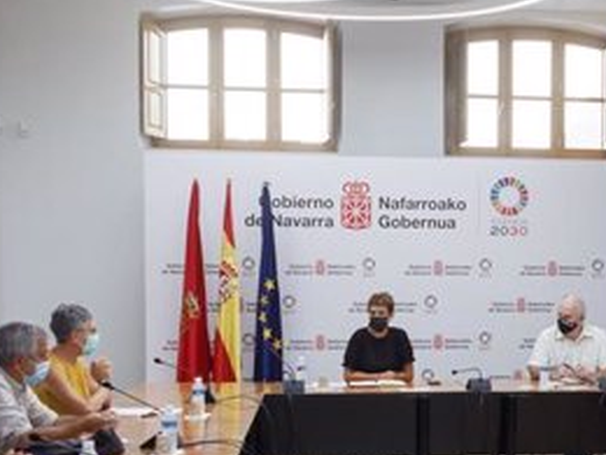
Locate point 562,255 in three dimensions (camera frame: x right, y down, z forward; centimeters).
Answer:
(200, 21, 762)

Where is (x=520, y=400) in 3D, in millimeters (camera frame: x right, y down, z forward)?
(1218, 968, 5525)

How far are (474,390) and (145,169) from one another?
3.31 m

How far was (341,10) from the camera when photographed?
24.6 feet

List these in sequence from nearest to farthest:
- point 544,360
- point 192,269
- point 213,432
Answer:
1. point 213,432
2. point 544,360
3. point 192,269

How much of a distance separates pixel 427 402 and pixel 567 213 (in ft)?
9.14

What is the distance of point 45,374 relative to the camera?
417 cm

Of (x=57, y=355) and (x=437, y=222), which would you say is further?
(x=437, y=222)

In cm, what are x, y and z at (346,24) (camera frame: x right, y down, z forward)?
(37, -163, 836)

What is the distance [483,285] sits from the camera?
763 cm

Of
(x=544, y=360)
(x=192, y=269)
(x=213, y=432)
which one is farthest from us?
(x=192, y=269)

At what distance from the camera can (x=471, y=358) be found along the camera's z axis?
767cm

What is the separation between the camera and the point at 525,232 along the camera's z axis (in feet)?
25.0

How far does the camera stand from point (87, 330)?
472 cm

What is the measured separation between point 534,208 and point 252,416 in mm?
3652

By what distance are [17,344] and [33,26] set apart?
5.06 meters

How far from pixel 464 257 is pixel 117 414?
143 inches

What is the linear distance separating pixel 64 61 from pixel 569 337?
4575 millimetres

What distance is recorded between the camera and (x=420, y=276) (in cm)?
764

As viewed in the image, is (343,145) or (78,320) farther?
(343,145)

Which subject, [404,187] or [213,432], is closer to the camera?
[213,432]

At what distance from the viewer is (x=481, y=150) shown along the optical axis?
8.35m

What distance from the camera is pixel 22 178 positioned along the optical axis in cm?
833
